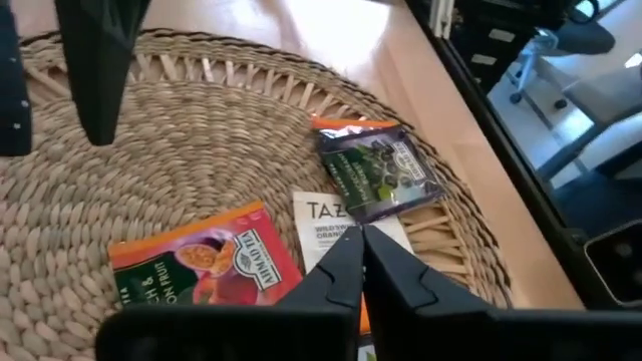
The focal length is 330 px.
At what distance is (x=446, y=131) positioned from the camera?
0.940 feet

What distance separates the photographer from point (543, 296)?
203mm

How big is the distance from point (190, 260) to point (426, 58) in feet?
1.07

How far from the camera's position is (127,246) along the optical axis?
0.15 metres

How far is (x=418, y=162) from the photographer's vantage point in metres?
0.23

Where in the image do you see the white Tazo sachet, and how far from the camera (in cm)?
(331, 213), 19.2 cm

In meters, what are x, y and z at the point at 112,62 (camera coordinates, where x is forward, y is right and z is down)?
(0.104, -0.068, -0.039)

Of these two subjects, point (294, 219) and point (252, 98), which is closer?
point (294, 219)

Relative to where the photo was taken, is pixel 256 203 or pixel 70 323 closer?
pixel 70 323

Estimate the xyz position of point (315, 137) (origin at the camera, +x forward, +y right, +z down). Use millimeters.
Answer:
(230, -6, -32)

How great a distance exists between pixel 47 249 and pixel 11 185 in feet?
0.14

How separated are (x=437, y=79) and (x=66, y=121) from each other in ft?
1.05

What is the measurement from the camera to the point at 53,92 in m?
0.20

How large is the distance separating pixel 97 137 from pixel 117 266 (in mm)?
69

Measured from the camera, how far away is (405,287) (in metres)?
0.06

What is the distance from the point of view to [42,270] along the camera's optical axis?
0.457ft

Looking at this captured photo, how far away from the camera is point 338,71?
0.983 ft

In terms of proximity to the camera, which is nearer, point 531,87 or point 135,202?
point 135,202
